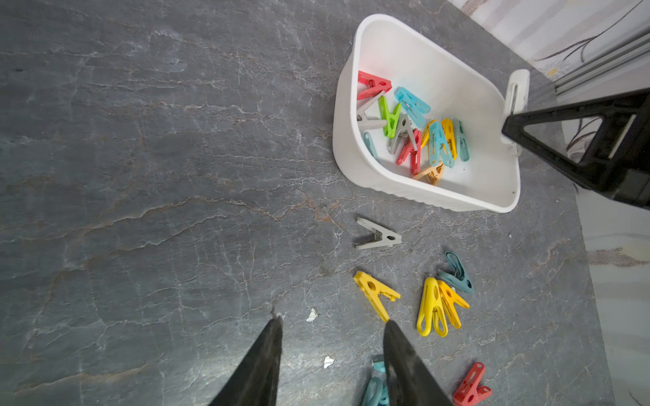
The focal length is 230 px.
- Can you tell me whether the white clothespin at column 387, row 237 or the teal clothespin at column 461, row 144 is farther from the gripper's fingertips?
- The teal clothespin
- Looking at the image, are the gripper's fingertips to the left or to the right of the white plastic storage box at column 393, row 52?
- Left
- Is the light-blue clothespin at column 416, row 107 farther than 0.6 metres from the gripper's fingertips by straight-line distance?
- No
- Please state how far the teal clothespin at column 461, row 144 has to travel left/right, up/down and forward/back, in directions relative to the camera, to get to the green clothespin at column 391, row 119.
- Left 0.119 metres, then up 0.016 metres, then back 0.057 metres
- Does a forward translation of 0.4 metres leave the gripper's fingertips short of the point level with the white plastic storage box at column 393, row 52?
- No
